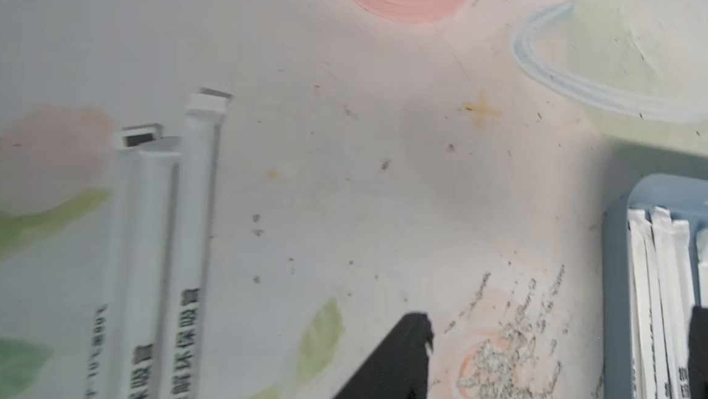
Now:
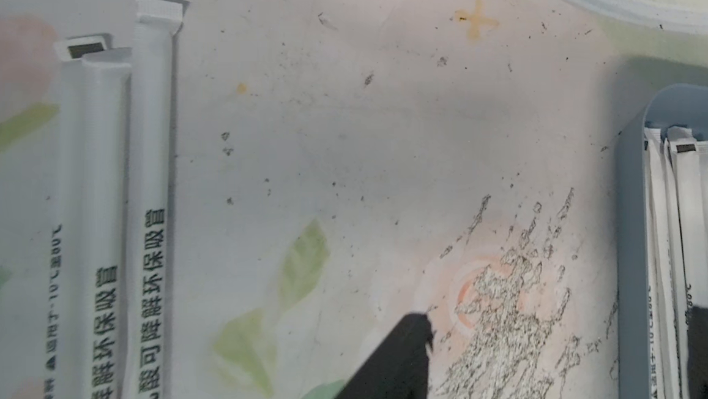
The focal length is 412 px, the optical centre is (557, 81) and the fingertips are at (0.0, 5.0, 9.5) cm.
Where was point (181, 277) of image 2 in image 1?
[209, 354]
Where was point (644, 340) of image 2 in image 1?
out of view
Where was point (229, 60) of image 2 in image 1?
[263, 148]
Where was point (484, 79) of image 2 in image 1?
[487, 164]
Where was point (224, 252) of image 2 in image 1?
[249, 329]
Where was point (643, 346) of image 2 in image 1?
out of view
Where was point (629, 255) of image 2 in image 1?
[615, 329]
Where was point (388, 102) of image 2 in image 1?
[402, 185]
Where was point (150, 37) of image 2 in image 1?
[198, 127]
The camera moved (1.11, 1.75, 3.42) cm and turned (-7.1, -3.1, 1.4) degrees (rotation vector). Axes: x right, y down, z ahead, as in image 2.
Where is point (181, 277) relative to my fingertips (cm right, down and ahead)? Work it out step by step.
Match in image 1: (209, 354)
Lens distortion: small
Corrected for the turn = (209, 354) rotated by (7.1, 3.1, -1.4) degrees = (273, 284)
Shift in x = 273 - 181 = 92 px
Pixels from centre = 273 - 557 = -284 px
Depth = (focal length · move right - pixels from centre · move ahead) / shift = (412 · 1.11 - (-284) · 3.42) / 92 = (457.32 - (-971.28)) / 92 = 1428.6 / 92 = 15.5 cm
Right of the camera ≈ -14.2 cm
Down from the camera ≈ 6.8 cm
Offset = (right, down, depth) - fingertips = (-14.2, 6.8, 15.5) - (0.0, 5.0, 9.5) = (-14.2, 1.8, 6.0) cm
If I closed now, would that point be between the fingertips? no
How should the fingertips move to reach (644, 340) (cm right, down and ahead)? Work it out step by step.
Match in image 1: out of view, so can't triangulate
Estimated depth ≈ 18.6 cm
Right of the camera ≈ 4.0 cm
Down from the camera ≈ 10.9 cm
Offset = (right, down, depth) - fingertips = (4.0, 10.9, 18.6) - (0.0, 5.0, 9.5) = (4.0, 5.9, 9.1) cm
If I closed now, would that point be between the fingertips? no
